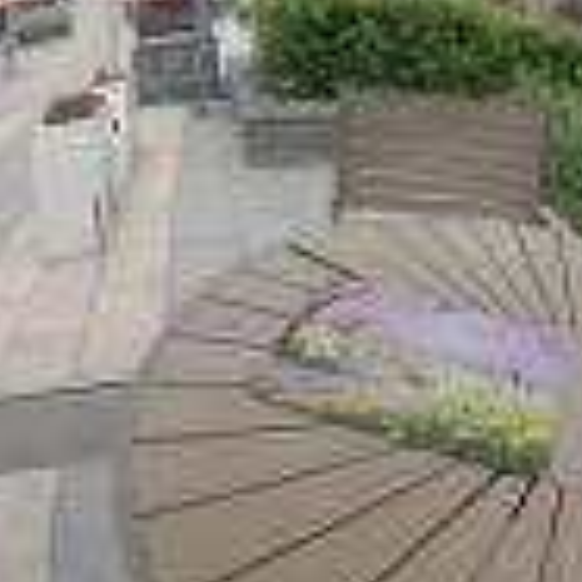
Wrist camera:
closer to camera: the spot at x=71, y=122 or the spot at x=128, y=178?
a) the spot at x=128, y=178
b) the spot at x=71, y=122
b)
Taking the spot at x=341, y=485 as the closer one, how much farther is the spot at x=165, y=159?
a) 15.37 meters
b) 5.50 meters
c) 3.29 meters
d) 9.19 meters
c)
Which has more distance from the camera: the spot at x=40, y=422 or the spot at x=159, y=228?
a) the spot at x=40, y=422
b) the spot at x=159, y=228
b)
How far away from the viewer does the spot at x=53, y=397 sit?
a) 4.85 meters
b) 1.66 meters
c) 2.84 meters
b)
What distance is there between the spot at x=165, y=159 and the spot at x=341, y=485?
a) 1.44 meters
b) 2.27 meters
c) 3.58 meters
c)
